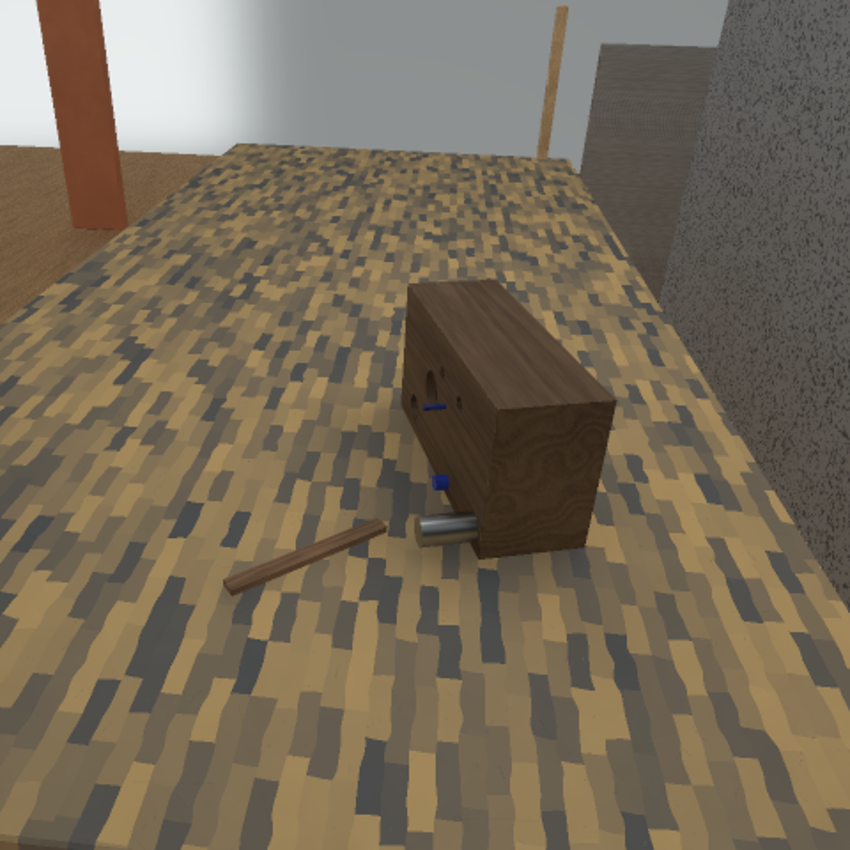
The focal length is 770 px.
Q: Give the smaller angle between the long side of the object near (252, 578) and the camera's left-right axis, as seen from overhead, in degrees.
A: 38
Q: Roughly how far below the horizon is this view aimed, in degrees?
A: 30
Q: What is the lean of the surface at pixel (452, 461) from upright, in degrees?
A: 0
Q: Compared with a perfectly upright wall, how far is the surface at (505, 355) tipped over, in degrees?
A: 90
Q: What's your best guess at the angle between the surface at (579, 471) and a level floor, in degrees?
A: 90
